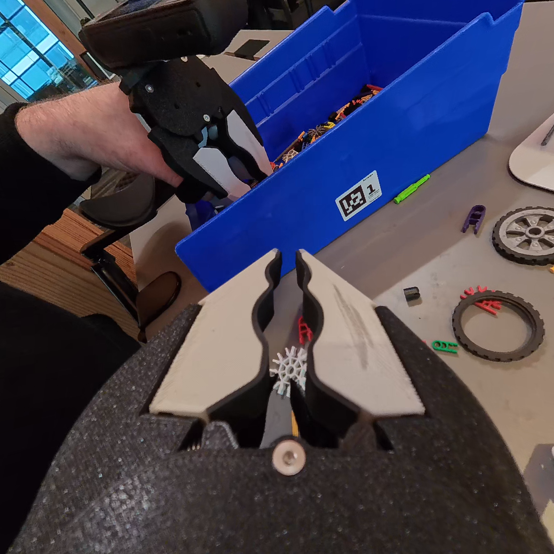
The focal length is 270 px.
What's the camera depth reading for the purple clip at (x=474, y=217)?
20.6cm
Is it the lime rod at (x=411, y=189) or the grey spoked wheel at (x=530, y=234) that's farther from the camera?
the lime rod
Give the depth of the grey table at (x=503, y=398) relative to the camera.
14.6cm
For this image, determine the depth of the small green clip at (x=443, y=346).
17.3cm
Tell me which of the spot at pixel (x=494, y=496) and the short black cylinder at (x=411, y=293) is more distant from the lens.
the short black cylinder at (x=411, y=293)
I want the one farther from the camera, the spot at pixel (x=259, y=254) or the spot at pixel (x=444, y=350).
the spot at pixel (x=259, y=254)
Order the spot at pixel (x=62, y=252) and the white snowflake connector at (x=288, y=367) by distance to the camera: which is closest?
the white snowflake connector at (x=288, y=367)
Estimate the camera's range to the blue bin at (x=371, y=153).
20.3cm
